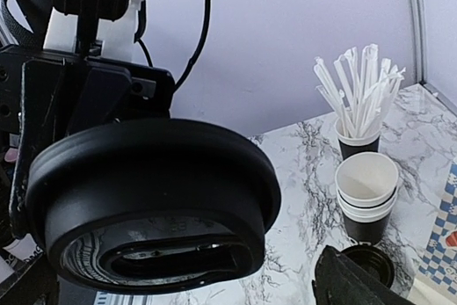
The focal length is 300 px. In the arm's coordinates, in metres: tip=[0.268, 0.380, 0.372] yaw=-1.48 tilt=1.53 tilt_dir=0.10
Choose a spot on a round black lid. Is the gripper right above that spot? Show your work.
Round black lid: pixel (152, 200)
Going straight down, the gripper lands at: (187, 272)
Gap right in the picture ≈ 0.006 m (measured parallel to the ground, though from here the point appears left of the landing spot)
Gap up in the picture ≈ -0.006 m (measured parallel to the ground, though from here the point appears above the landing spot)
Picture right, in the arm's axes = (cos(yaw), sin(yaw)) = (cos(-1.48), sin(-1.48)) = (0.091, -0.996)
Picture up, in the arm's axes = (-sin(yaw), cos(yaw)) = (0.996, 0.091)
Move = gap right × picture right + gap up × picture up = 0.006 × (0.091, -0.996) + (-0.006) × (0.996, 0.091) = (-0.005, -0.007) m
New position = tip + move = (0.268, 0.380) + (-0.005, -0.007) = (0.263, 0.373) m
Length of the move = √((-0.005)² + (-0.007)²) = 0.009 m
Lined up (within 0.02 m)? 0.009 < 0.02, so yes
